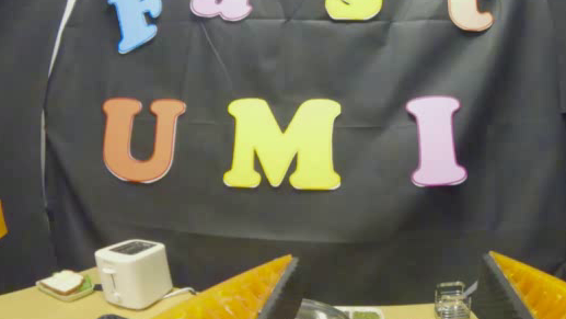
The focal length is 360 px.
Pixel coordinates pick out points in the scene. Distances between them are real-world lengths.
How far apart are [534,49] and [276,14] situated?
0.93m

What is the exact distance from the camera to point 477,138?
0.94m

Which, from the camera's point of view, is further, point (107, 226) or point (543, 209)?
point (107, 226)

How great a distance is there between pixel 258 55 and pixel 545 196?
1078 mm

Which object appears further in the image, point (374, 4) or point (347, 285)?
point (374, 4)

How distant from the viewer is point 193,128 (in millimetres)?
1138

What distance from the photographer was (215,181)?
111.6 cm

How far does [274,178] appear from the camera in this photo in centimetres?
109.2

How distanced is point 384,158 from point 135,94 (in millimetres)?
906

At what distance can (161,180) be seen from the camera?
1134 mm

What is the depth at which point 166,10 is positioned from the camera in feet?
4.02

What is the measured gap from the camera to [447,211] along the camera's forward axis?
947 mm

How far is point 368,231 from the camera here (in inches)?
39.29

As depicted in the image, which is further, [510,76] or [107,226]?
[107,226]

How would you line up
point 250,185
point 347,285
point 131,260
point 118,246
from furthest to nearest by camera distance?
point 250,185 > point 347,285 > point 118,246 > point 131,260

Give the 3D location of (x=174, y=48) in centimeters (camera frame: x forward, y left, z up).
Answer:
(119.1, 42.0, 43.3)

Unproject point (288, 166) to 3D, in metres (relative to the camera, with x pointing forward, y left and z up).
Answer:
(1.088, -0.016, -0.023)

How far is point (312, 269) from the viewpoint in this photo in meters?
1.02

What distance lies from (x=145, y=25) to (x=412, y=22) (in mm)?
1021

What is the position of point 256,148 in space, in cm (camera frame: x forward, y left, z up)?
(111.6, 8.4, 3.7)

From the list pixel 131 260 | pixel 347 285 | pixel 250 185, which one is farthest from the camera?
pixel 250 185

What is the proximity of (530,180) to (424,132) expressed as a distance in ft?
1.25

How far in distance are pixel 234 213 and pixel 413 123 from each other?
2.094 ft
